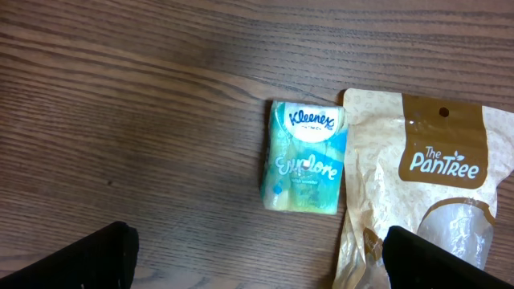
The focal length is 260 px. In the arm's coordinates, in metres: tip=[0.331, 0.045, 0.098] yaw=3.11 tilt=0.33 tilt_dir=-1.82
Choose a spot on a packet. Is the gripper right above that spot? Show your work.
Packet: at (430, 148)
Going straight down, the gripper lands at: (246, 171)
Error right in the image ≈ 0.129 m
Error up in the image ≈ 0.021 m
Image right, in the arm's axes = (cos(yaw), sin(yaw)) = (cos(3.11), sin(3.11)) = (-1.000, 0.032)
Image up, in the arm's axes = (-sin(yaw), cos(yaw)) = (-0.032, -1.000)
Move = error right × image right + error up × image up = 0.129 × (-1.000, 0.032) + 0.021 × (-0.032, -1.000) = (-0.130, -0.017) m
Goal = tip + move = (0.331, 0.045) + (-0.130, -0.017) = (0.201, 0.028) m
Length of the move = √((-0.130)² + (-0.017)²) = 0.131 m
Lined up (within 0.02 m)? 0.131 ≥ 0.02, so no
